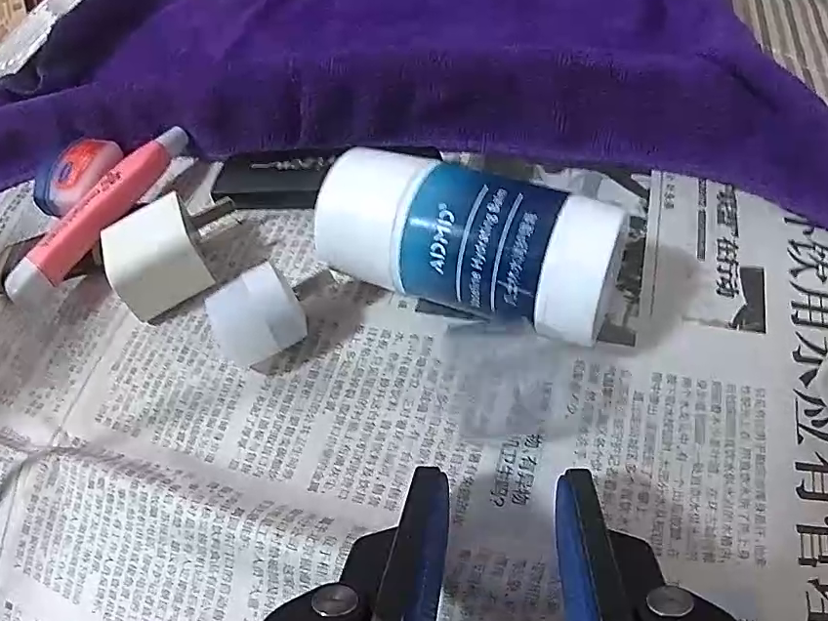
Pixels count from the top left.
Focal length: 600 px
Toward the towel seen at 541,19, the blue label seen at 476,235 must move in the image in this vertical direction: up.
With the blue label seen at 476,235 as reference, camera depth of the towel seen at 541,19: farther.
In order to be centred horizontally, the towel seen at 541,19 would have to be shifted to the left.
